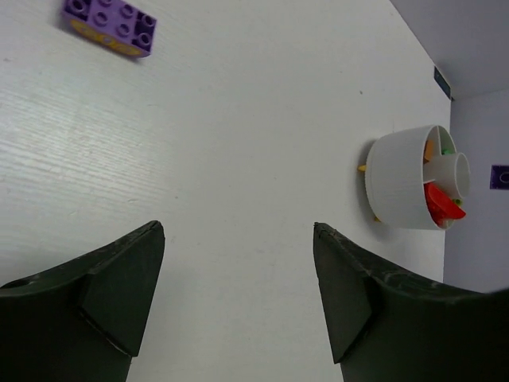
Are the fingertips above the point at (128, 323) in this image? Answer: Yes.
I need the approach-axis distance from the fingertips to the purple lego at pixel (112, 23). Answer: About 158 millimeters.
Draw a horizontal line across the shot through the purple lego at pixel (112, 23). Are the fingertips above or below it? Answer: Below.
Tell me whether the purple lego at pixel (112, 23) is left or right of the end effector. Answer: Left.
